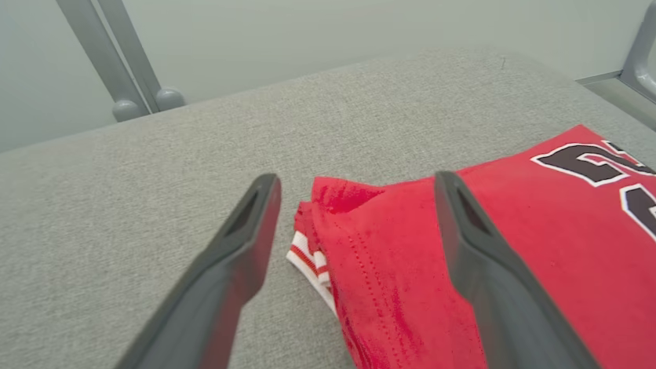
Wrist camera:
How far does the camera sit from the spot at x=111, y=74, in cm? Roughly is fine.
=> 58cm.
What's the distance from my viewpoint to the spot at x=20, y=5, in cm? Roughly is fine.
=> Estimated at 49cm.
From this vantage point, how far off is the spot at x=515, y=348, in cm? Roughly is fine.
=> Depth: 7cm.
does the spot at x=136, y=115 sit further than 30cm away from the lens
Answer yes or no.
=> Yes.
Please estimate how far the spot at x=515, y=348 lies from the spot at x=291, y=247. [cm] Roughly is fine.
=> I'd say 16cm.
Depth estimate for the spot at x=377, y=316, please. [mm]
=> That's 165mm.
